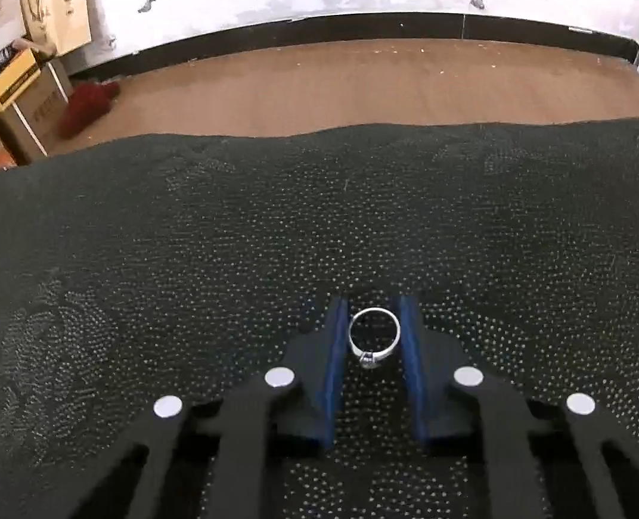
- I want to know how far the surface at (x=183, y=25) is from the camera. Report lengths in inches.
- Approximately 44.6 in.
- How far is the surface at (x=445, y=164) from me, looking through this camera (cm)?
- Approximately 16.7 cm.
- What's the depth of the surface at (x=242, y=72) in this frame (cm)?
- Approximately 113.4 cm.
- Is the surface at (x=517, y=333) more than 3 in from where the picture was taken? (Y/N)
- Y.
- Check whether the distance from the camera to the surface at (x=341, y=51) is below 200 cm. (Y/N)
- Y.
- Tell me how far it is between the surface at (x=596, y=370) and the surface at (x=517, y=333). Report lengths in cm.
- Approximately 3.6 cm.
